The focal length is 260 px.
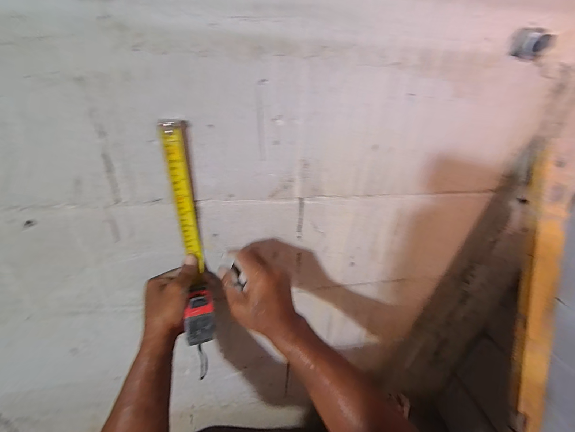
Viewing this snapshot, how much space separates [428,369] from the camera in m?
0.76

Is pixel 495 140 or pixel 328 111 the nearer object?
pixel 328 111

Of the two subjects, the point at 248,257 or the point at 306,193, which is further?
the point at 306,193

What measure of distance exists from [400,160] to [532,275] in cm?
29.7

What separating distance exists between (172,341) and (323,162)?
1.085 ft

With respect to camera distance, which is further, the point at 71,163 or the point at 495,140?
the point at 495,140

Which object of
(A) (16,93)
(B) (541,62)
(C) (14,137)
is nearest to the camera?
(A) (16,93)

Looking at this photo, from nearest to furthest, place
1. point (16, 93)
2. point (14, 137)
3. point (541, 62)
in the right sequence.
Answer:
1. point (16, 93)
2. point (14, 137)
3. point (541, 62)

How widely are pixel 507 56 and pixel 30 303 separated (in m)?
0.78

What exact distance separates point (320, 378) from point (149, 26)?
1.389ft

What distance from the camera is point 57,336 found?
0.46 meters

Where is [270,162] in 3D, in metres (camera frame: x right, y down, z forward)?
(-0.024, -0.075, 0.356)

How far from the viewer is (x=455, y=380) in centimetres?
79.6

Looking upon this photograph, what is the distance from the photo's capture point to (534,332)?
1.408 feet

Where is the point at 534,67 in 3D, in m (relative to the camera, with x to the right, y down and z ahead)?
(0.340, -0.204, 0.353)

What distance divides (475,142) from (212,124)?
0.39m

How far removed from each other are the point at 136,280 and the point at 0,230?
17.8 centimetres

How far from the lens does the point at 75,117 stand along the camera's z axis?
0.953 feet

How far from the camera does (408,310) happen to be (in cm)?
59.4

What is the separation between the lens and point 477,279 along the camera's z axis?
567 mm

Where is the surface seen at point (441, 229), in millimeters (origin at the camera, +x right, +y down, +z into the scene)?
(288, 26, 481)

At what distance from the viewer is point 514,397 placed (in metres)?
0.46

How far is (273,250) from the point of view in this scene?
0.44 metres
